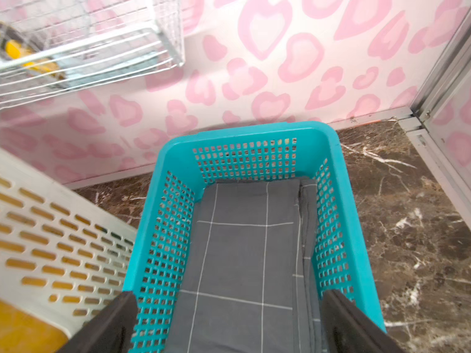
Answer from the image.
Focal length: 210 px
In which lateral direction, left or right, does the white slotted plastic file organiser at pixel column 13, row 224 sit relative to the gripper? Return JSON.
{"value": "left"}

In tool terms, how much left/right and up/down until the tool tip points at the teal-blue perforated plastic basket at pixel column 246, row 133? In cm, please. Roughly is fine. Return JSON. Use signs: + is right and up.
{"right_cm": 3, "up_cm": 1}

